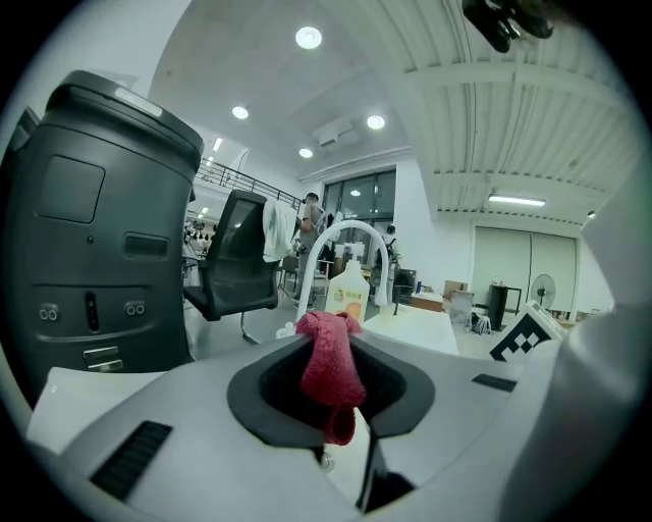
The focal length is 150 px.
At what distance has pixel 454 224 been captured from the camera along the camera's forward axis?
11.636ft

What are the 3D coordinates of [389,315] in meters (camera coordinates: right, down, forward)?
(0.329, 0.285, 0.736)

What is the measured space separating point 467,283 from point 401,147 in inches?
181.57

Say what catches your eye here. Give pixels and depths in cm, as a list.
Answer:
- red cloth (329, 357): 8.1 cm

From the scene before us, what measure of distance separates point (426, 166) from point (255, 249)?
2.667 metres

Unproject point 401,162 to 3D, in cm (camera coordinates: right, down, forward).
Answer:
(256.8, -329.7, 438.4)

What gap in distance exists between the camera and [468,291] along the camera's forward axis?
10.515 feet

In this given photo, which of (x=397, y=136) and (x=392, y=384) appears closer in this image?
(x=392, y=384)

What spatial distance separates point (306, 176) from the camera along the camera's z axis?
247.26 inches

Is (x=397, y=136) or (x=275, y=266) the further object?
(x=397, y=136)

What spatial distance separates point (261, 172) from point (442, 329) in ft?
21.576

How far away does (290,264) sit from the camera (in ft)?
10.563

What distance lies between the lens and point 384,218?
5026mm

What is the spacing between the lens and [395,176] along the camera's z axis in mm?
4813

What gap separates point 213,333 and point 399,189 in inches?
220.12

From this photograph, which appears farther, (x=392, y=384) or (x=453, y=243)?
(x=453, y=243)

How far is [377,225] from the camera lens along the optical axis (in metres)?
5.171

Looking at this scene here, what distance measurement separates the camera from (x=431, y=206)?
325.8cm
